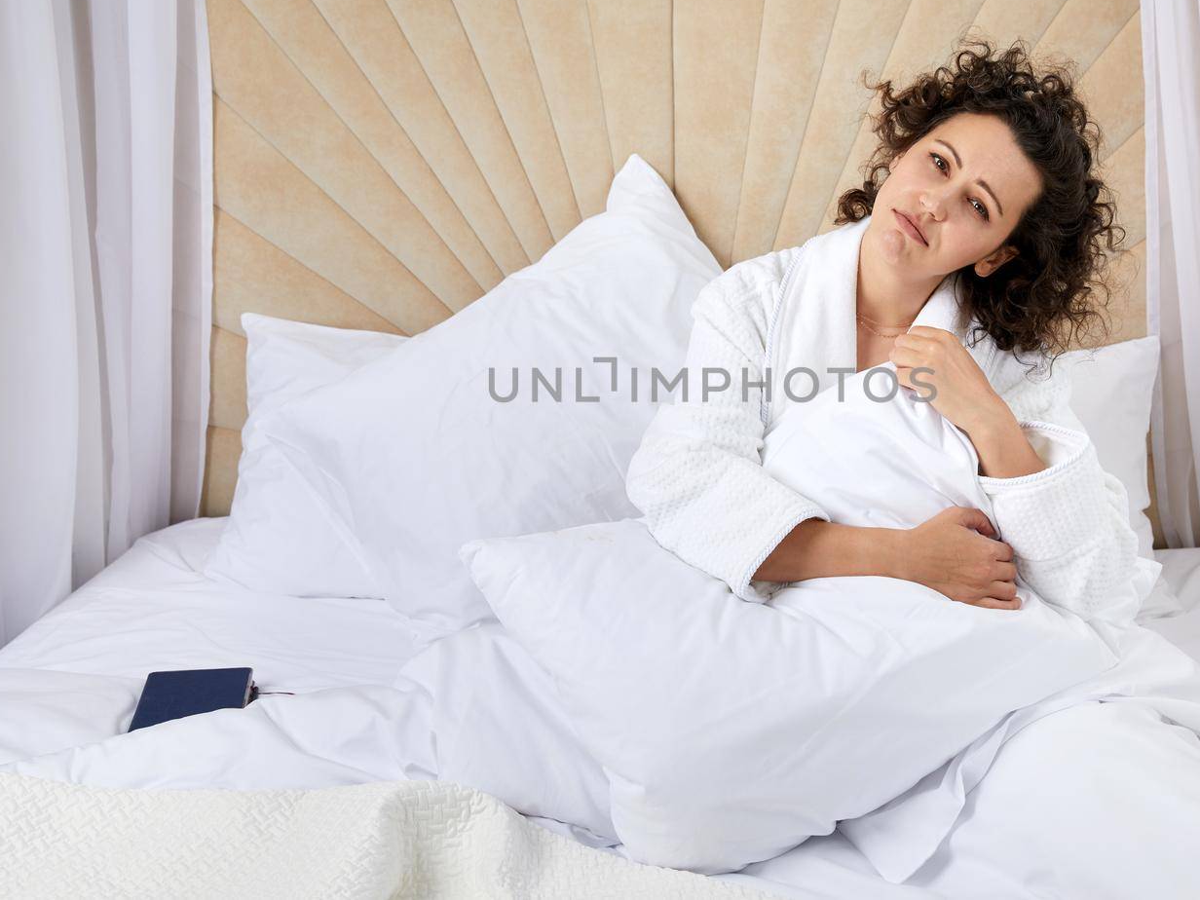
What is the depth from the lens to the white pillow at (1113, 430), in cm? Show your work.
Edge pixels: (1152, 336), (1144, 556)
Actual size across the line of sight ≈ 33.2 cm
Size in pixels = √((1152 − 1144)² + (556 − 336)²) = 220 px
Focal length ≈ 1000 px
Depth = focal length × actual size / size in pixels = 1000 × 33.2 / 220 = 150.9 cm
